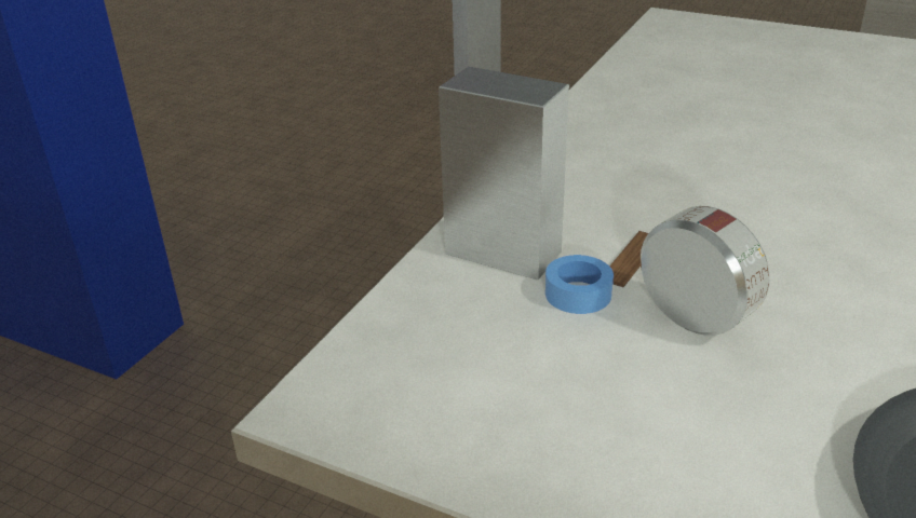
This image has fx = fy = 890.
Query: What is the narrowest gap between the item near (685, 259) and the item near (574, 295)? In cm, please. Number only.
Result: 2.2
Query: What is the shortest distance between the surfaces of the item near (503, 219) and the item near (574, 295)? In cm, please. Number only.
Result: 0.9
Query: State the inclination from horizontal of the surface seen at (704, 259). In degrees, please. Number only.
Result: 90
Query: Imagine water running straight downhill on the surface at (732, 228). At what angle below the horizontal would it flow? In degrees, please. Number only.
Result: 21
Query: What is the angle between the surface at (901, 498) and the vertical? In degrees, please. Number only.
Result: 90
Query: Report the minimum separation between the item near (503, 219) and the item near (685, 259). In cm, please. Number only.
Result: 7.5
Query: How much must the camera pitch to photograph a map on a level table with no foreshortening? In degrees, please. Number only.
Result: 57
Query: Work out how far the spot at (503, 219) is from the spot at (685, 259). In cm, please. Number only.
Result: 14.1
